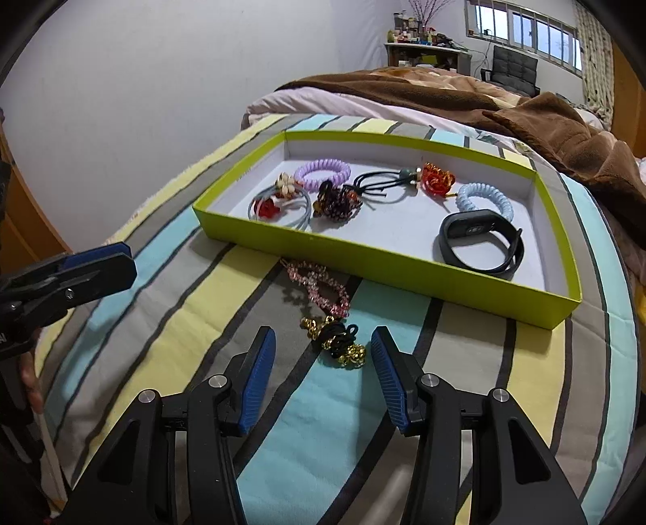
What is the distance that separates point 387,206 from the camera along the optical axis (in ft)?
0.614

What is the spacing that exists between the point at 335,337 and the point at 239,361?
4.7 centimetres

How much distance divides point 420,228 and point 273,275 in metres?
0.109

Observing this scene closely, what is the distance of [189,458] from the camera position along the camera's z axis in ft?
0.142

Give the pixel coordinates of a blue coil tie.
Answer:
(482,198)

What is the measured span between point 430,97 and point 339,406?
0.732m

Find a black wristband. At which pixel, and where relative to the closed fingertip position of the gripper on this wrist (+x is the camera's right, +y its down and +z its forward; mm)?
(480,242), offset (114, -58, 24)

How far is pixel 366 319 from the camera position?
13.3 cm

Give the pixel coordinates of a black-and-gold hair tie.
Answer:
[337, 343]

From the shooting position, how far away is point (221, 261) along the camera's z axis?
0.179 m

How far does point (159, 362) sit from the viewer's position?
0.130 metres

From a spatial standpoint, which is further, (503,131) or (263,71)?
(263,71)

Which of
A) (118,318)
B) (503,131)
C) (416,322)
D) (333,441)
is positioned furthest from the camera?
(503,131)

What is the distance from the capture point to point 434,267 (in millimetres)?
114

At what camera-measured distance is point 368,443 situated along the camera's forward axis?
0.091 metres

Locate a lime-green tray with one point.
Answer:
[363,258]

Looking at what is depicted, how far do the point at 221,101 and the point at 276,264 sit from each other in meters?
1.316

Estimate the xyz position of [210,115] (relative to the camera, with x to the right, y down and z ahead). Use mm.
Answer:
(-576, -810, 1010)

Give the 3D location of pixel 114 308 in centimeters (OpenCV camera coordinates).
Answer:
(-18.3, 3.3, 16.2)

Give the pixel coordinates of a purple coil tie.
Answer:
[321,173]

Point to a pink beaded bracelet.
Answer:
[318, 289]

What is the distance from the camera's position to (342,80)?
59.0cm

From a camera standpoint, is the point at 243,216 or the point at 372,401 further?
the point at 243,216
